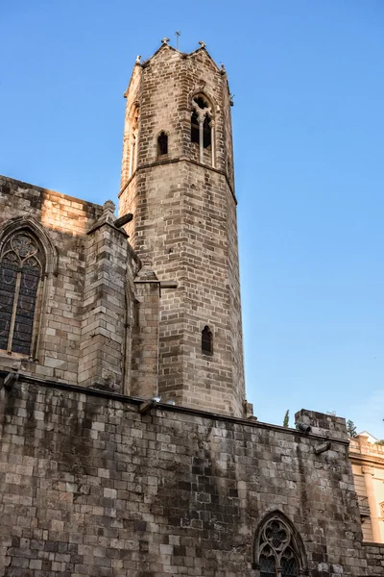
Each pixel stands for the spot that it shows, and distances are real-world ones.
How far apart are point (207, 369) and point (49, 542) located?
7.81m

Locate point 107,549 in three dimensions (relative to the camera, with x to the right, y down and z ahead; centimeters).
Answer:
(-124, 381, 1103)

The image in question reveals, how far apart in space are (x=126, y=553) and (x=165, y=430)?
2120 mm

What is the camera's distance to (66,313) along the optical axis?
14969 mm

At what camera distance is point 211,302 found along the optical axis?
18906mm

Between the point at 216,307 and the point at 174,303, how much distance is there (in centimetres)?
119

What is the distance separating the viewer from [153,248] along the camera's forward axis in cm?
1948

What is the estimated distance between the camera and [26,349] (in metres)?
14.6

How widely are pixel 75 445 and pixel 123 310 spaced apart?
13.2 feet

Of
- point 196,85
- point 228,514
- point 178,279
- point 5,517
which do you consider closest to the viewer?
point 5,517

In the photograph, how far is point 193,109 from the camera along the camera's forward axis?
71.8 feet

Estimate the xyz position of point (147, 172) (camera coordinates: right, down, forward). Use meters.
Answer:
(-1.23, -3.19, 20.81)

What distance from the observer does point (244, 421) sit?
13219 mm

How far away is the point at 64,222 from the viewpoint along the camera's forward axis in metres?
15.9

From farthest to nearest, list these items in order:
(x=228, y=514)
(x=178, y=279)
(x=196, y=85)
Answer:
1. (x=196, y=85)
2. (x=178, y=279)
3. (x=228, y=514)

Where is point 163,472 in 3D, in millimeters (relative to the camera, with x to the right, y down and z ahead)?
(-454, 2946, 12102)

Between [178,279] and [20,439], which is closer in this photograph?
[20,439]

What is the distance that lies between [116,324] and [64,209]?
3.07 metres

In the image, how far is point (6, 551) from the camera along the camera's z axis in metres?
10.3

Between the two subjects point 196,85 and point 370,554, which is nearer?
point 370,554

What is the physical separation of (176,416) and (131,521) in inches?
77.5

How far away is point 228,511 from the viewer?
486 inches

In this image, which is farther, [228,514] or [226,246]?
[226,246]
